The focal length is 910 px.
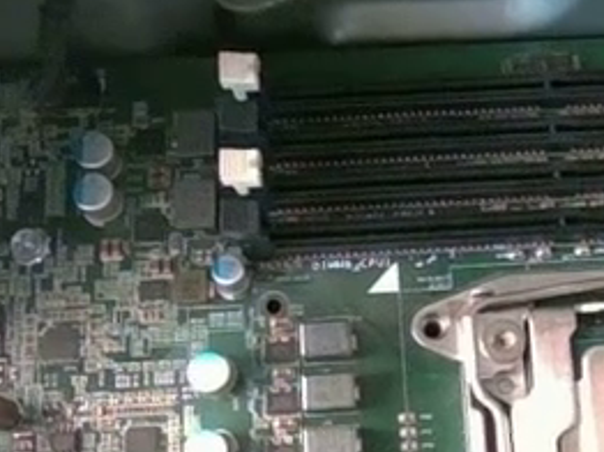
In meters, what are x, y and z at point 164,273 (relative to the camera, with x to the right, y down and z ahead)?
(-0.027, 0.010, 0.191)

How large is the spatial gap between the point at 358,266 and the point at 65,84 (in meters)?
0.075

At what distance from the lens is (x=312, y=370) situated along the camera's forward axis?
0.179 meters

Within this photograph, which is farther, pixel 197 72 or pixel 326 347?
pixel 197 72

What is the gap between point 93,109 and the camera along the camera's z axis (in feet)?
0.670

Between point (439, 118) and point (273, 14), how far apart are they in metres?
0.041

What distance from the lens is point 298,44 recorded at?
0.205 metres

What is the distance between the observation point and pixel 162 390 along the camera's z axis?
0.604 feet

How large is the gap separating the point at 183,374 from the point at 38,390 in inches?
1.14

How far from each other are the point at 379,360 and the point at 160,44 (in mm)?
83

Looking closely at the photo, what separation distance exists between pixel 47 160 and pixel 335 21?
0.068 m

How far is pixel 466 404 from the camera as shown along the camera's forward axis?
6.86 inches

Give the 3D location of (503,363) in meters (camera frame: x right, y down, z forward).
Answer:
(0.039, 0.027, 0.174)

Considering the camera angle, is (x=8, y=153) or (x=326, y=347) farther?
(x=8, y=153)

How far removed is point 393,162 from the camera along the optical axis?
19.2 cm

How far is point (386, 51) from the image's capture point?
20.2 cm

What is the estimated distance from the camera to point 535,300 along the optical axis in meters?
0.179

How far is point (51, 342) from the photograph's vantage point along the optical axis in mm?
189

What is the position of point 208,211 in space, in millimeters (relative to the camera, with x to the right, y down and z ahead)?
(-18, -3, 190)

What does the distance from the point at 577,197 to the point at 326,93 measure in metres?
0.057
